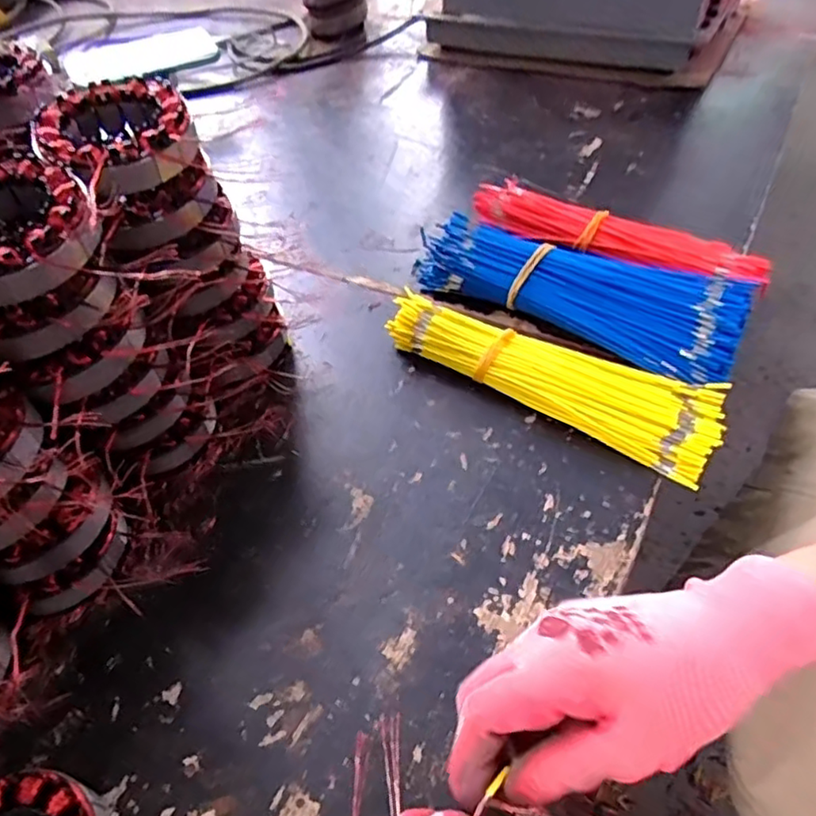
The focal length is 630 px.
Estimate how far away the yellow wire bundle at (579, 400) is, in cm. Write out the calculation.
Opposite edges: (386, 330), (725, 430)
Actual span ≈ 25.2 cm
Span in pixels = √((725 - 386)² + (430 - 330)²) = 353 px
Depth = focal length × actual span / span in pixels = 630 × 25.2 / 353 = 45.0 cm
